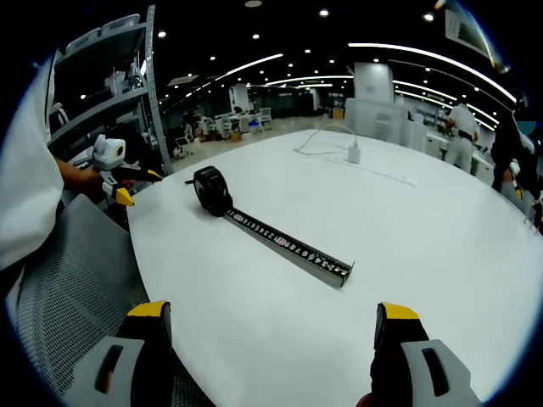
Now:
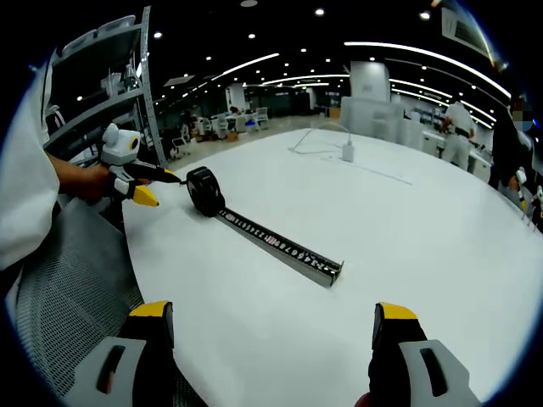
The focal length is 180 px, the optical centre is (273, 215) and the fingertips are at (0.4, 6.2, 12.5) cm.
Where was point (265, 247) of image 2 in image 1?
[274, 247]
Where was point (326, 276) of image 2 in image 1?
[336, 277]
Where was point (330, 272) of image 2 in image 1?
[340, 273]
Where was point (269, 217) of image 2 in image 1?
[277, 218]
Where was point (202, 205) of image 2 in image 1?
[209, 205]
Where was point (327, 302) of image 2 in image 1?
[334, 302]
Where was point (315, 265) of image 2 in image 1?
[325, 266]
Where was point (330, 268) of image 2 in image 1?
[341, 269]
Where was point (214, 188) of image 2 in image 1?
[222, 188]
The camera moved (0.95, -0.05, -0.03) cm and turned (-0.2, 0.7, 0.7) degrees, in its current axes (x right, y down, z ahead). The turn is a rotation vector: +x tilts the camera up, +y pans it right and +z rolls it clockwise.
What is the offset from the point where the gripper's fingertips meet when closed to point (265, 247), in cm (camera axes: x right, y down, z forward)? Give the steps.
In image 1: (274, 247)
Lens distortion: small
Without the rotation = (274, 247) rotated by (0.2, -0.7, -0.7) degrees = (272, 246)
Shift in x = 272 - 265 = 7 px, too small to triangulate
Estimated depth: about 24.7 cm
Right of the camera = (x - centre x) * depth / focal length = (265 - 273) * 24.7 / 180 = -1.1 cm
Down from the camera = (y - centre y) * depth / focal length = (247 - 215) * 24.7 / 180 = 4.4 cm
From the fingertips = (right, down, depth) - fingertips = (-1.1, 4.4, 24.7) - (0.4, 6.2, 12.5) = (-1.5, -1.8, 12.2) cm
Is that point where the fingertips would close? no
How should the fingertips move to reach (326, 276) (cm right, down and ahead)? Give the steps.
In image 1: (336, 277)
Lens distortion: small
Without the rotation = (336, 277) rotated by (0.2, -0.7, -0.7) degrees = (334, 275)
Shift in x = 334 - 326 = 8 px, too small to triangulate
Estimated depth: about 19.1 cm
Right of the camera: about 6.0 cm
Down from the camera: about 7.1 cm
From the fingertips = (right, down, depth) - fingertips = (6.0, 7.1, 19.1) - (0.4, 6.2, 12.5) = (5.6, 0.9, 6.6) cm
Is that point where the fingertips would close? no
